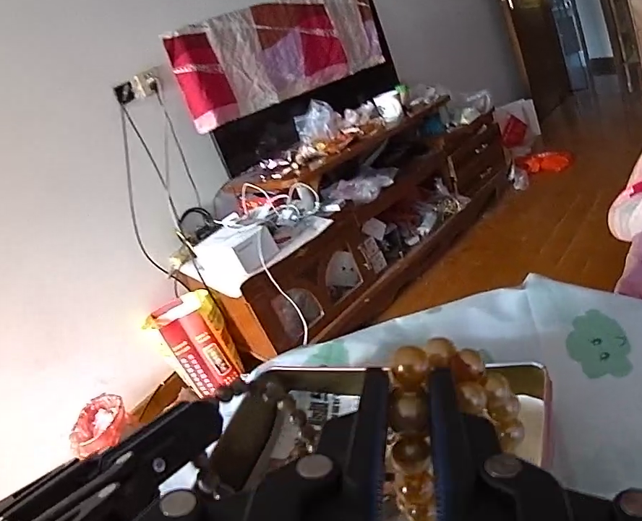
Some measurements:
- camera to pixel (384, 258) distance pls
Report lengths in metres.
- About 1.539 m.
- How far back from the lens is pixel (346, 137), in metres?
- About 1.373 m.
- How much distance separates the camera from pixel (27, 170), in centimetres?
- About 117.1 cm.
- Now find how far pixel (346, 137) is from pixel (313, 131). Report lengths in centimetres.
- About 13.7 cm.
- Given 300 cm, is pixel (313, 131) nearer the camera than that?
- Yes.
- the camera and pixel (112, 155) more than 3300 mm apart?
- No.
